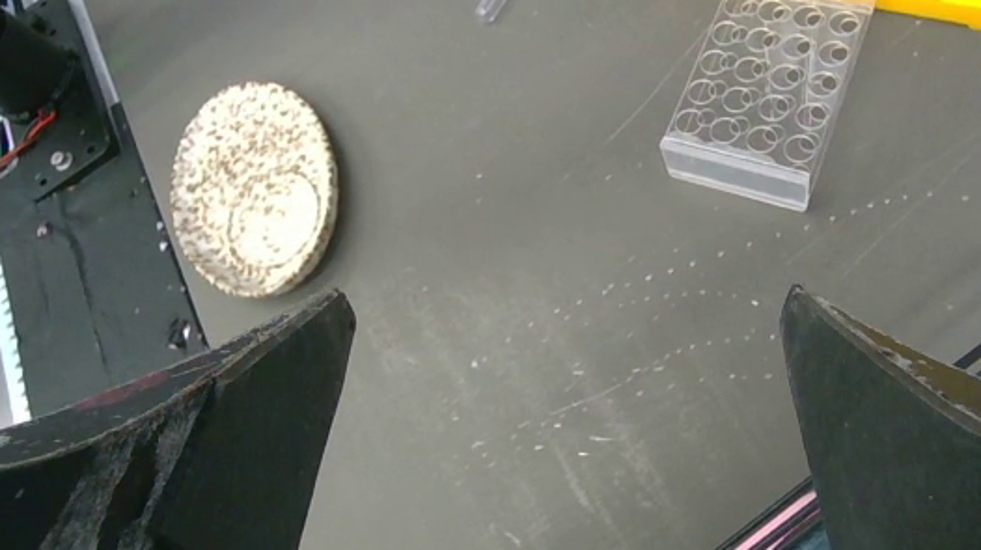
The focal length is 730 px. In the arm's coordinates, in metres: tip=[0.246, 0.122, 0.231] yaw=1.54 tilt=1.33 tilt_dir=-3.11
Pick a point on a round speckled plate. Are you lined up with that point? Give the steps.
Round speckled plate: at (254, 189)
Where the gripper would land, going straight down: (678, 454)
Error right in the image: about -0.262 m
Error up in the image: about 0.169 m
Image right, in the arm's axes = (cos(yaw), sin(yaw)) = (cos(1.54), sin(1.54)) = (0.031, 1.000)
Image up, in the arm's axes = (-sin(yaw), cos(yaw)) = (-1.000, 0.031)
Move = error right * image right + error up * image up = -0.262 * (0.031, 1.000) + 0.169 * (-1.000, 0.031) = (-0.177, -0.257) m
Goal = tip + move = (0.246, 0.122) + (-0.177, -0.257) = (0.069, -0.135) m
Length of the move = sqrt((-0.177)^2 + (-0.257)^2) = 0.312 m
Lined up (within 0.02 m)? 0.312 >= 0.02, so no
